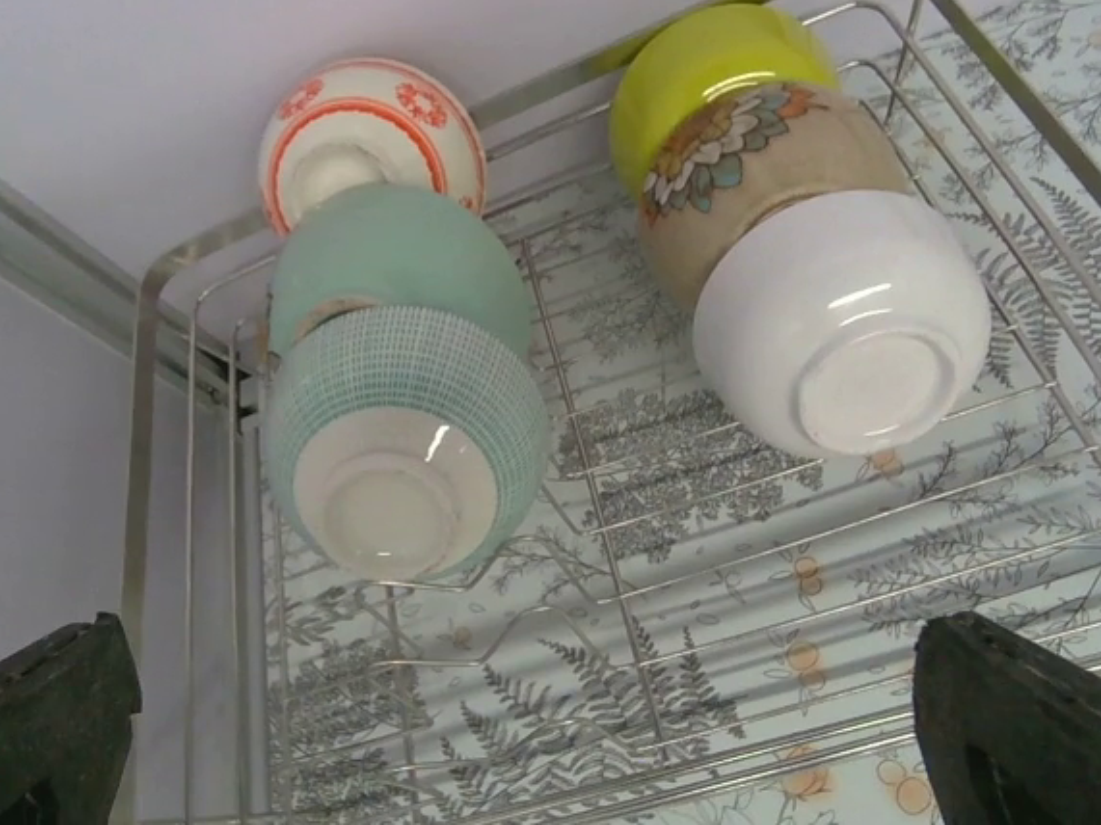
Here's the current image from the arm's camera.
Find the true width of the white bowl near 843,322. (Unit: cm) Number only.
10.0

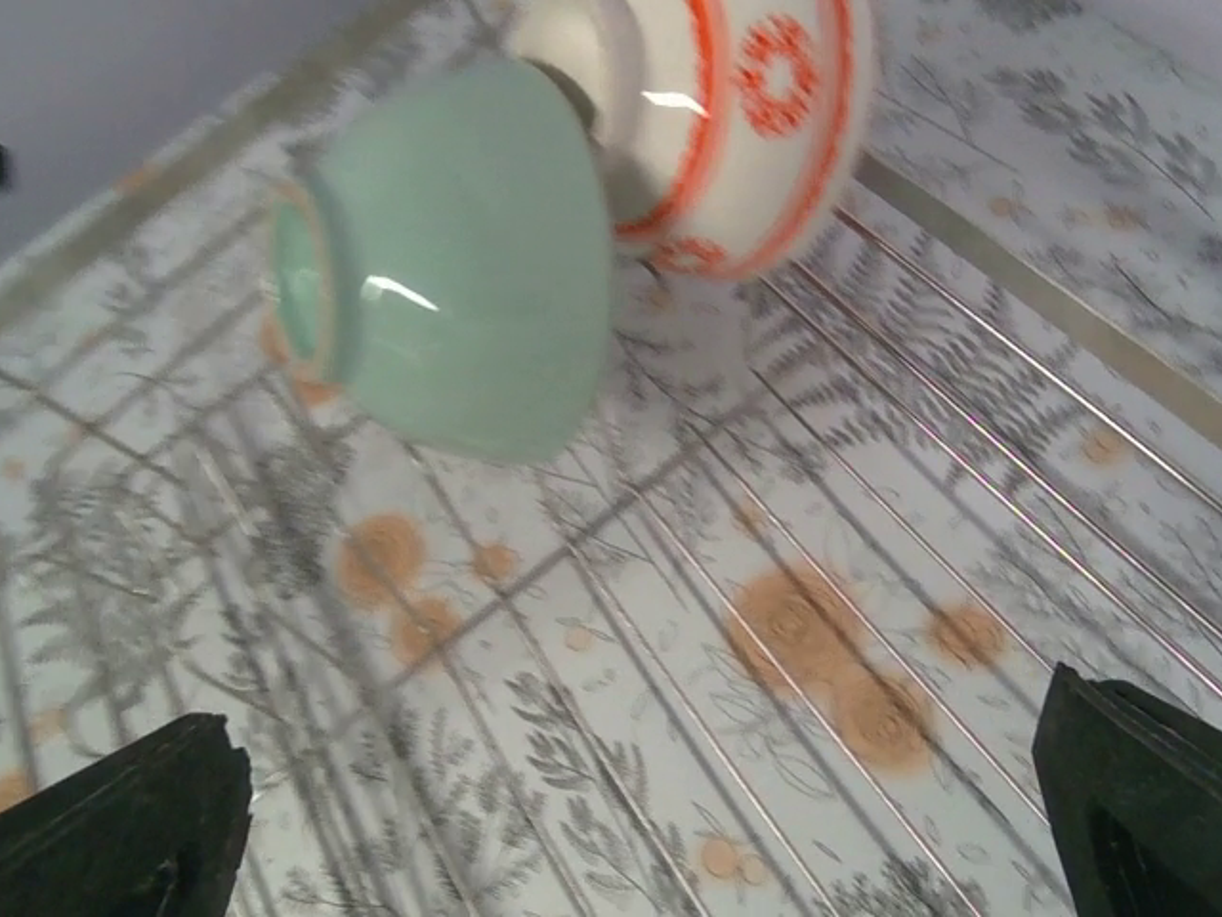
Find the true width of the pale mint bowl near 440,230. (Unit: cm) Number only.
9.0

